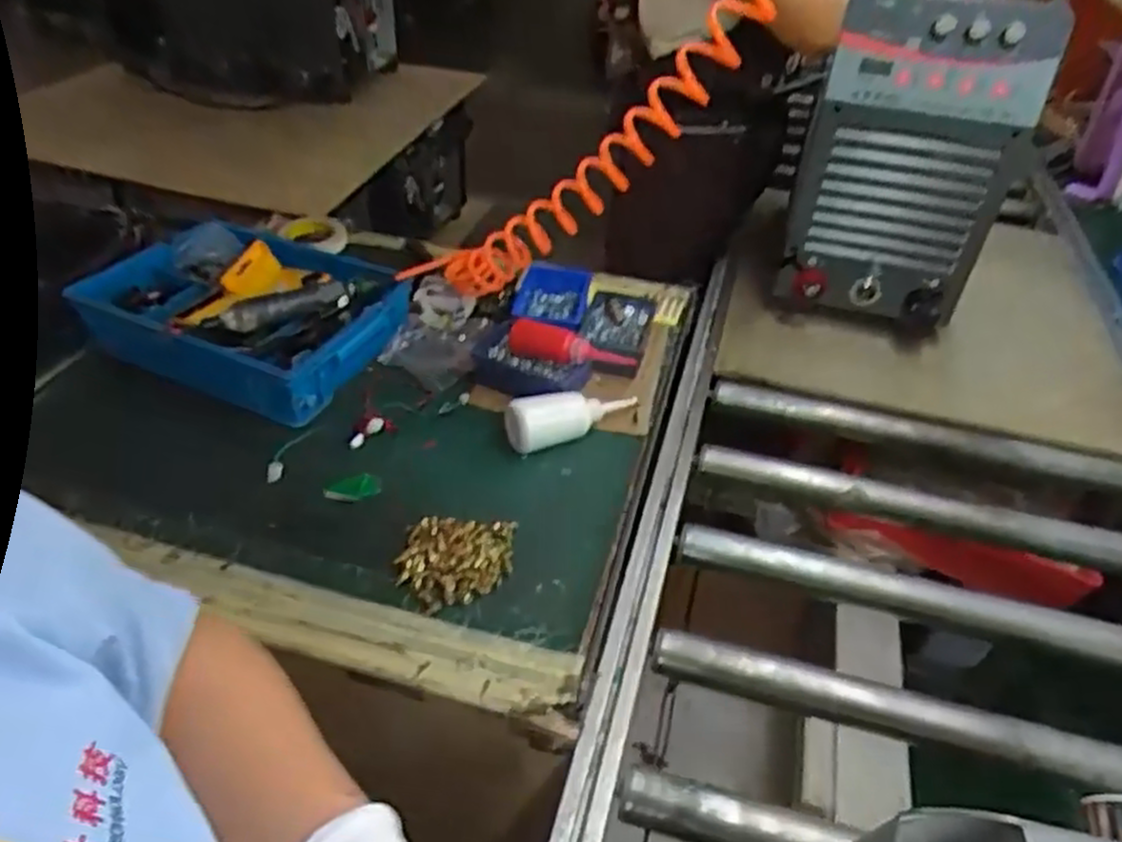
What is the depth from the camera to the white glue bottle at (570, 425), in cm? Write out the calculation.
Edges: (507, 437), (637, 399)
Real span across the view ≈ 16.7 cm
Span in pixels = √((637 − 507)² + (437 − 399)²) = 135 px
Focal length ≈ 760 px
Distance from the camera = focal length × real span ÷ span in pixels = 760 × 16.7 ÷ 135 = 94.0 cm
